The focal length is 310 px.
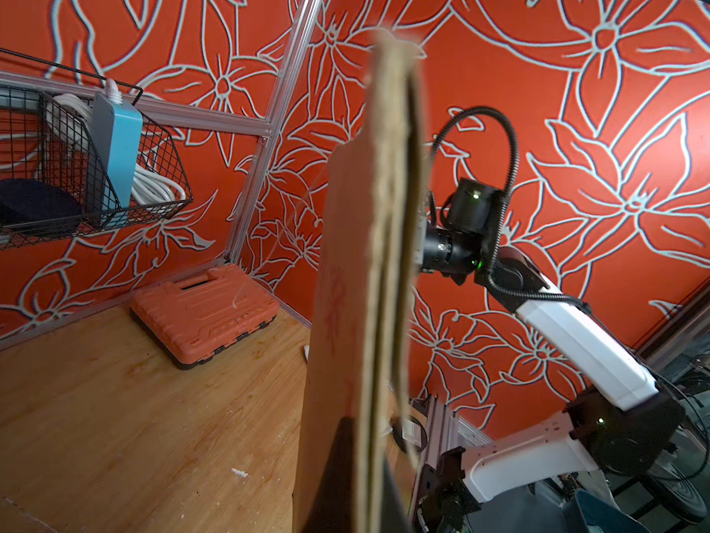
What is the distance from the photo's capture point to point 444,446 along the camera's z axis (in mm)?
757

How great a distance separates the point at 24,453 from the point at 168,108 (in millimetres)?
524

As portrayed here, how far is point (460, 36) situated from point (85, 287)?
896 millimetres

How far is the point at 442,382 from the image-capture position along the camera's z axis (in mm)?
862

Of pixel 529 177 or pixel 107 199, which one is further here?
pixel 529 177

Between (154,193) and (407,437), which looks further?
(407,437)

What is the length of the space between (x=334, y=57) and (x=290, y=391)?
0.736 meters

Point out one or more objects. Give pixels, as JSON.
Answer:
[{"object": "bag", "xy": [368, 278]}]

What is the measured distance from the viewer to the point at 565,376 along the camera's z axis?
744 mm

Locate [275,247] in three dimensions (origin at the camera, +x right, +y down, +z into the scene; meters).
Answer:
(-0.243, -0.056, 0.940)

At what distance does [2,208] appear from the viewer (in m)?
0.335

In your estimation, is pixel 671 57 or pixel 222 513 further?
pixel 671 57

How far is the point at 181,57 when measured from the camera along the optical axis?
521mm

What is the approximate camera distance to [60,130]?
380 mm

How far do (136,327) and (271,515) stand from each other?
1.405 ft

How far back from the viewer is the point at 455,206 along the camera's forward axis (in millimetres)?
408

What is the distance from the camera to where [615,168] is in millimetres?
594

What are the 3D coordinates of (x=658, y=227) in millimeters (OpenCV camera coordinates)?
(600, -72, 597)
